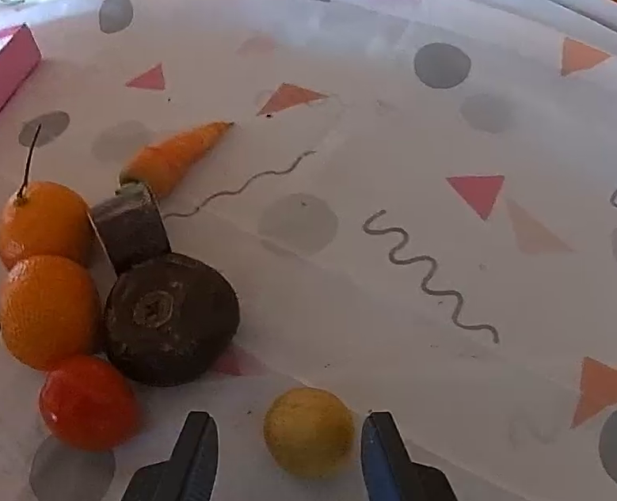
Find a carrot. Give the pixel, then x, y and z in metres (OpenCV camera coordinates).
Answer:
(177,150), at (-0.056, -0.044, 0.203)

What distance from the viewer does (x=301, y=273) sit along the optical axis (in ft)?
0.581

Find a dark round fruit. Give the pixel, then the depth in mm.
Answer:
(173, 316), 143 mm

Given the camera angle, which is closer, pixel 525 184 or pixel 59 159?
pixel 525 184

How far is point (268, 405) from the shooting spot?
147mm

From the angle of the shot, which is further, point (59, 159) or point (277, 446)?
point (59, 159)

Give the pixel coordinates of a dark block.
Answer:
[133, 229]

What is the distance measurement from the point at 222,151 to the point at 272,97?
45 millimetres

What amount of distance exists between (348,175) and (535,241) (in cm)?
8.3

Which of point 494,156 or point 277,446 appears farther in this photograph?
point 494,156

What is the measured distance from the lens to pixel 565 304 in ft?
0.538

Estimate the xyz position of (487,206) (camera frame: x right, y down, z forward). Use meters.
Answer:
(0.074, -0.019, 0.193)

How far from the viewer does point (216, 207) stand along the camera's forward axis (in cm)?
19.8

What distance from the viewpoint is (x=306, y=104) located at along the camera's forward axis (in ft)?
0.773

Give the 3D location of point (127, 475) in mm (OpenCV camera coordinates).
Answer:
(-56, 69, 132)

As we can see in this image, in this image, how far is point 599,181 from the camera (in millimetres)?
200

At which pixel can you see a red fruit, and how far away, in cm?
(89, 400), 12.6 cm

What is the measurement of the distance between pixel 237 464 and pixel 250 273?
0.070 metres

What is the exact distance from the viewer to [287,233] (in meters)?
0.188

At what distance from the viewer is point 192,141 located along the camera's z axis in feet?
0.686

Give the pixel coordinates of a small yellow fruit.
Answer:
(309, 431)

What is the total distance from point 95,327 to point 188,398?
0.038 meters
